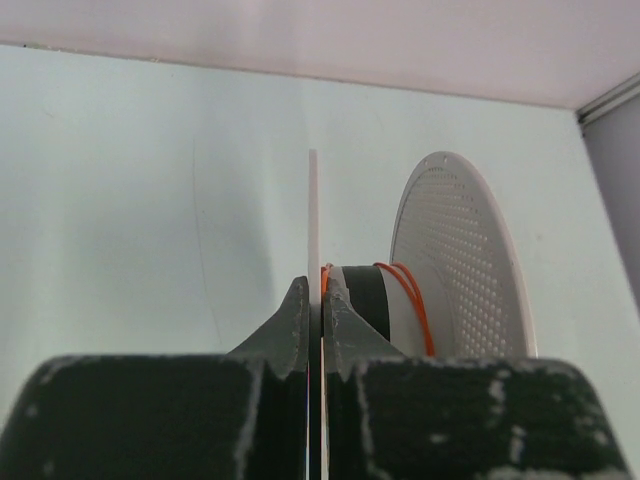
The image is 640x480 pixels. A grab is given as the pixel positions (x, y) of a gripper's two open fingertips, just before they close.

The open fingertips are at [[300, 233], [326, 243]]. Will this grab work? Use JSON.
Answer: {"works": true}

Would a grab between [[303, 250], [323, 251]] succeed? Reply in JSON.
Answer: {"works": false, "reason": "off_balance"}

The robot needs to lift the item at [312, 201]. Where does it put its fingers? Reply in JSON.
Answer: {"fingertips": [[291, 225], [336, 230]]}

